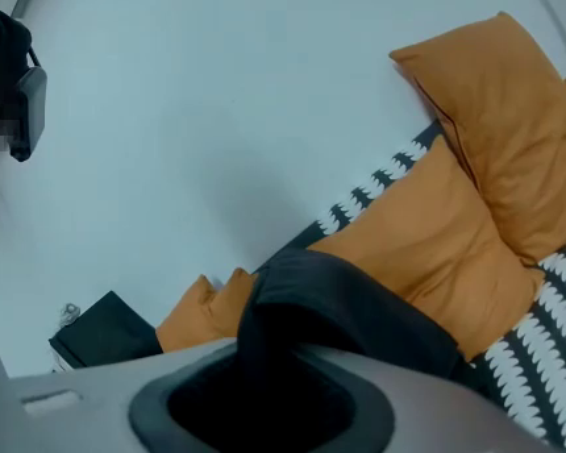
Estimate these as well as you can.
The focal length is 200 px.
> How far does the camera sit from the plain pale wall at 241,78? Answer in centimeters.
45.0 cm
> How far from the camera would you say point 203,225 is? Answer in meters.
0.605 m
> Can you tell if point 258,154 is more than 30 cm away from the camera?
yep
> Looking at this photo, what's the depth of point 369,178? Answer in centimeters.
49.0 cm
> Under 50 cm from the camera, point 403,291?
yep
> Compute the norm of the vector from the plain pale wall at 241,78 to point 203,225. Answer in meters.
0.442 m
